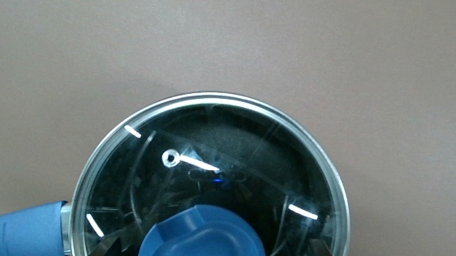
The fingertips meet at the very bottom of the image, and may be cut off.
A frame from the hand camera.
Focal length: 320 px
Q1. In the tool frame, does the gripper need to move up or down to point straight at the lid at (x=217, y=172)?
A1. Up

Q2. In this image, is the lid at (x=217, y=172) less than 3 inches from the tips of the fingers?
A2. Yep

